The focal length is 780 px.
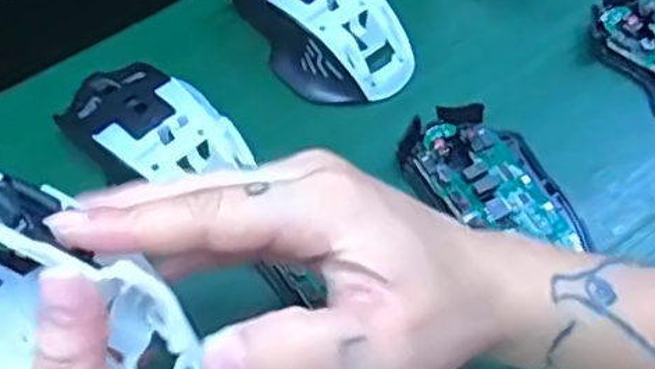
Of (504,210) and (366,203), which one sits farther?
(504,210)

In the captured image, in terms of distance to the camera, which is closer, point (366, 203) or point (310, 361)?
point (310, 361)

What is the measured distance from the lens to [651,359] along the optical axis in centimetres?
27.9

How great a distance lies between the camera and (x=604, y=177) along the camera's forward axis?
41.2 cm

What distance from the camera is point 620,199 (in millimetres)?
407

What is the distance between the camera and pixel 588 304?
0.274 m

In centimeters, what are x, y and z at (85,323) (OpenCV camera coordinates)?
(-6.9, 3.9, 22.1)

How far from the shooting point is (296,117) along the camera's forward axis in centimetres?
42.9

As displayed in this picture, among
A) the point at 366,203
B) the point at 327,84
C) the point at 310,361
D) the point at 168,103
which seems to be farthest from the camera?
the point at 327,84

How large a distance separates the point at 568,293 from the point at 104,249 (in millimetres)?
155

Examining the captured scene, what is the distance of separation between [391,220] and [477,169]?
16.3 cm

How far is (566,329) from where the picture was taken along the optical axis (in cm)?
27.0

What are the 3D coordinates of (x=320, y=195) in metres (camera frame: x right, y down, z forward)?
(-0.003, 0.003, 0.244)

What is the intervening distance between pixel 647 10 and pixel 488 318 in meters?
0.274

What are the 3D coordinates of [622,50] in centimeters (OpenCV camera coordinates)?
(16.4, -7.5, 44.5)

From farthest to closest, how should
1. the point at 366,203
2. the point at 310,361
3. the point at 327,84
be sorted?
1. the point at 327,84
2. the point at 366,203
3. the point at 310,361

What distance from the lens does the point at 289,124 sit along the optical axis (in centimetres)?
42.9

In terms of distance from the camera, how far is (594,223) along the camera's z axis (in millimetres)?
400

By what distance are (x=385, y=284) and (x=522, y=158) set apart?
196 millimetres

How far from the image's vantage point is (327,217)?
0.243 metres

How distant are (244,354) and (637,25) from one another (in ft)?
1.056

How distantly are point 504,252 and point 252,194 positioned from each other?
0.094 m
